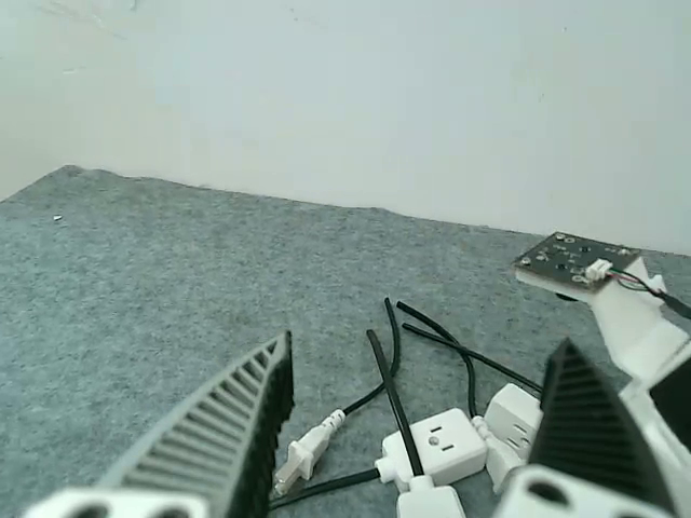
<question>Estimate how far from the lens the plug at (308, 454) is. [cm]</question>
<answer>26.4 centimetres.</answer>
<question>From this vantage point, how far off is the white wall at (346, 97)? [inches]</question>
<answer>19.1 inches.</answer>
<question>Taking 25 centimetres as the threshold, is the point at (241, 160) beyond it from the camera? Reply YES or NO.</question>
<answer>YES.</answer>
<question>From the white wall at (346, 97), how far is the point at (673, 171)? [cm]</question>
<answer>30.0 centimetres.</answer>
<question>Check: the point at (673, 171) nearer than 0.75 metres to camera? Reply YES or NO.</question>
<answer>YES.</answer>
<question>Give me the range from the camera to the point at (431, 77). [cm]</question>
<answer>45.1 centimetres.</answer>
